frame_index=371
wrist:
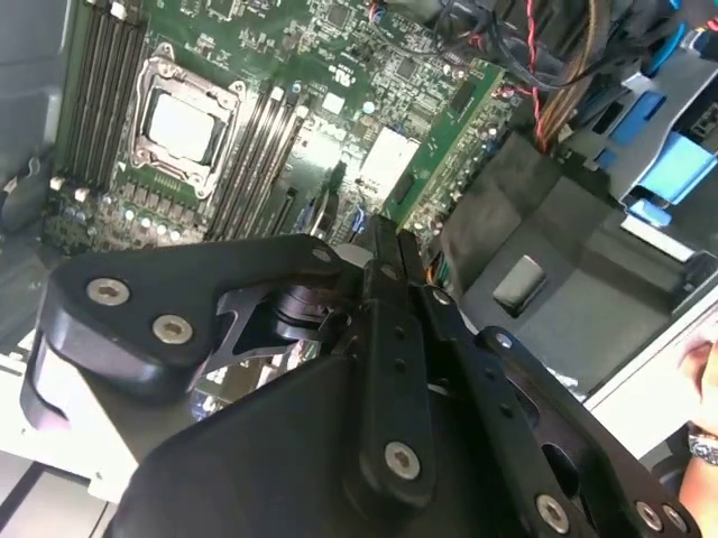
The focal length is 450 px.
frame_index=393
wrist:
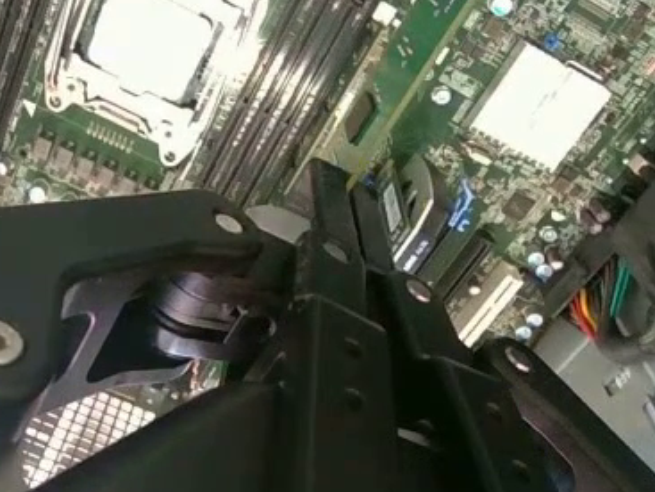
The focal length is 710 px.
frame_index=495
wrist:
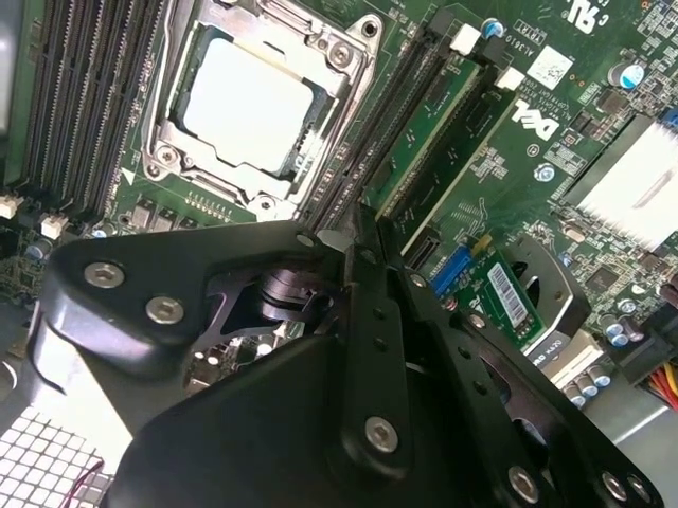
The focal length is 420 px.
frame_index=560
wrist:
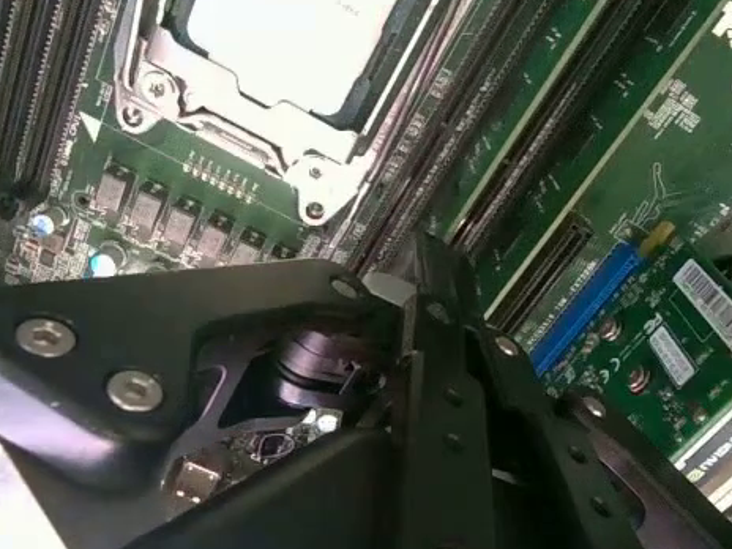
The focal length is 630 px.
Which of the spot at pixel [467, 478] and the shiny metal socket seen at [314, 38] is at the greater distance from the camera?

The shiny metal socket seen at [314, 38]

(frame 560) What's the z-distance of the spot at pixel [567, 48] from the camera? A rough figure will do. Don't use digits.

One hundred forty-eight millimetres

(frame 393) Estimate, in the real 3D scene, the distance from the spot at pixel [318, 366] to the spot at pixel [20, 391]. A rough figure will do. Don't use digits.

Thirty-five millimetres

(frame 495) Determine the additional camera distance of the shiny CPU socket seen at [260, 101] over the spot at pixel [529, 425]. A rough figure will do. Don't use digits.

Sixty-two millimetres

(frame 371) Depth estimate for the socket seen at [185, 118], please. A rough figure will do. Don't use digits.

Three hundred thirty-two millimetres

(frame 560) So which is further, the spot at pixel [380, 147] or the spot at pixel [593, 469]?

The spot at pixel [380, 147]

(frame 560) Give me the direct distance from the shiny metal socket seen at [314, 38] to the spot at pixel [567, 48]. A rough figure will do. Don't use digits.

Sixty-one millimetres

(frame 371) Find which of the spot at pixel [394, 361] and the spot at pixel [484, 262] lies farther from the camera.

The spot at pixel [484, 262]

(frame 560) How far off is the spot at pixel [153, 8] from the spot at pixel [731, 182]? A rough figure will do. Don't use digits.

One hundred sixty-one millimetres

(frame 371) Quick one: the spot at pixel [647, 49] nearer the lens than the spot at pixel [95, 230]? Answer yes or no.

Yes

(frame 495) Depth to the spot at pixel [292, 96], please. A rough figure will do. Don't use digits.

One hundred sixty-one millimetres

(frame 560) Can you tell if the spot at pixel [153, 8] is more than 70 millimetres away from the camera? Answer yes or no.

Yes

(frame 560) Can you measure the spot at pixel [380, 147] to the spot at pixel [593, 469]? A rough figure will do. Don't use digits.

One hundred eight millimetres

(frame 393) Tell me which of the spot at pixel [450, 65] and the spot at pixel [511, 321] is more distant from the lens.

The spot at pixel [511, 321]

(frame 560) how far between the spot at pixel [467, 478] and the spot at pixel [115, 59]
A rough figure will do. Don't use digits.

One hundred forty-five millimetres

